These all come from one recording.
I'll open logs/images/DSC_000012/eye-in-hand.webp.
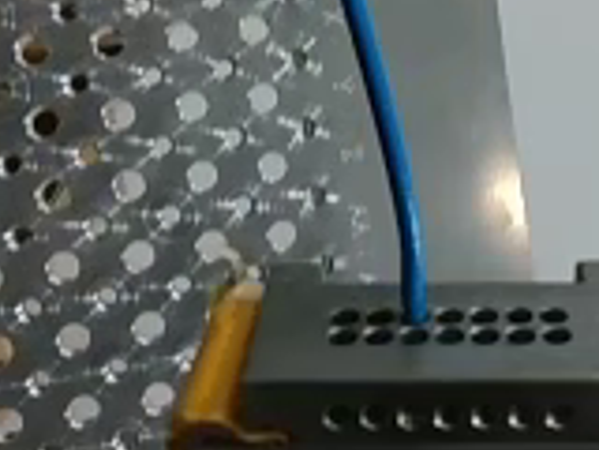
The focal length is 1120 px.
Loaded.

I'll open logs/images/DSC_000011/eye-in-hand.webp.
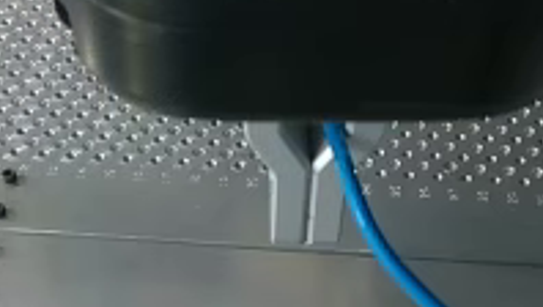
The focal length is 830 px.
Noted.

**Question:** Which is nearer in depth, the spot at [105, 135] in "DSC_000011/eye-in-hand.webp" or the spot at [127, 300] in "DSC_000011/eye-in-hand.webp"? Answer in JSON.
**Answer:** {"result": "spot at [127, 300] in \"DSC_000011/eye-in-hand.webp\""}

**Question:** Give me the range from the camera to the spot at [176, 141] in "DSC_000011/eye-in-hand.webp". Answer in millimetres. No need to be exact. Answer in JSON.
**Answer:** {"result_mm": 600}

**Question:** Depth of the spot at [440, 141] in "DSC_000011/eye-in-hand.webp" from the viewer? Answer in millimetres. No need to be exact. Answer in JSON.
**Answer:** {"result_mm": 612}

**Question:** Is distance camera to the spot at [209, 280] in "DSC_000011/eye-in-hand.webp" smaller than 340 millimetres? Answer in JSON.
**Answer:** {"result": false}

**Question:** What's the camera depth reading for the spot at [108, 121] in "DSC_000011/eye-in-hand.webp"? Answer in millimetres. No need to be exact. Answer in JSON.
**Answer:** {"result_mm": 609}

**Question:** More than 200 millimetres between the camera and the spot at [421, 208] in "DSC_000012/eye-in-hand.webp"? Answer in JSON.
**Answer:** {"result": true}

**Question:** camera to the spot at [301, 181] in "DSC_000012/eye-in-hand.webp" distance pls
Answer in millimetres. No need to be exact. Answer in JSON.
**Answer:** {"result_mm": 322}

